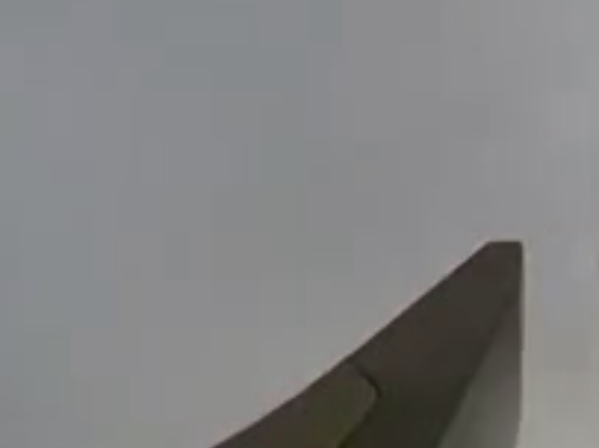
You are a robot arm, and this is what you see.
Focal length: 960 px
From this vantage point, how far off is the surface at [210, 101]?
31.5 centimetres.
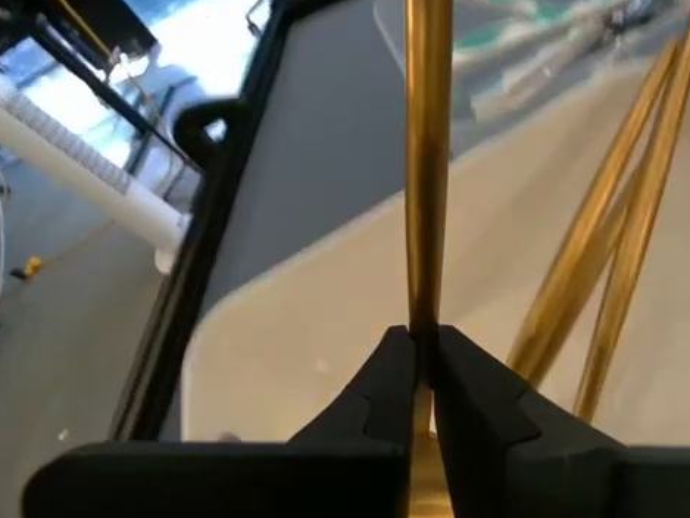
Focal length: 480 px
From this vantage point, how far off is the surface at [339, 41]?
42.0 centimetres.
